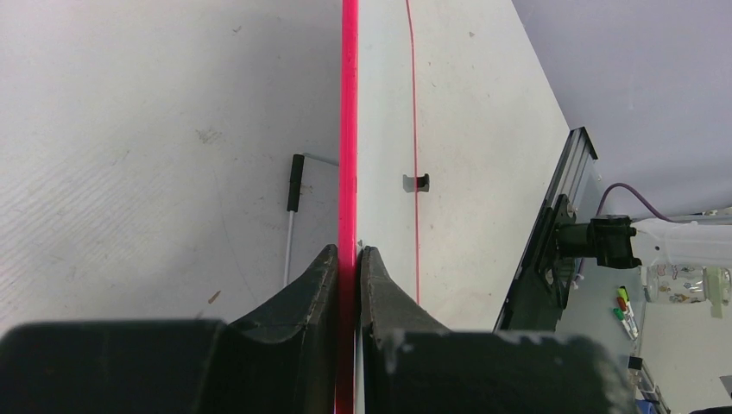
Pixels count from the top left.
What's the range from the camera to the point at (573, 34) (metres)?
0.705 m
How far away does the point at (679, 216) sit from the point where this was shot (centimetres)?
84.9 cm
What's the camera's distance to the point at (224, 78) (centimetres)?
31.7 cm
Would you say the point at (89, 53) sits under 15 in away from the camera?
Yes
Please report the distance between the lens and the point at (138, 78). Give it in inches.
10.8 in
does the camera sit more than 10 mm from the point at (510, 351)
Yes
